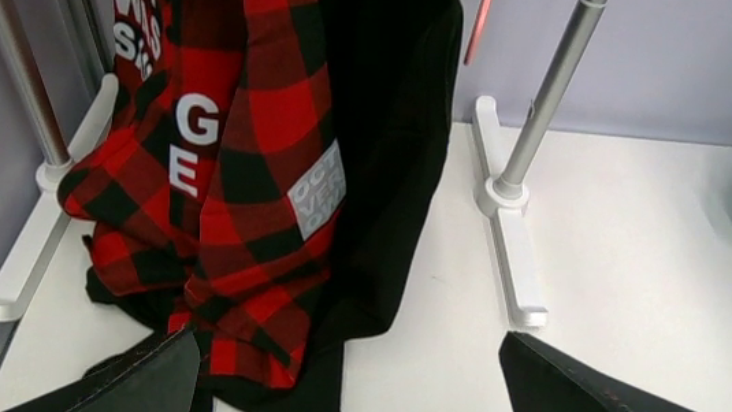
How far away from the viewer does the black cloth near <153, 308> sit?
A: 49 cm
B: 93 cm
A: 49 cm
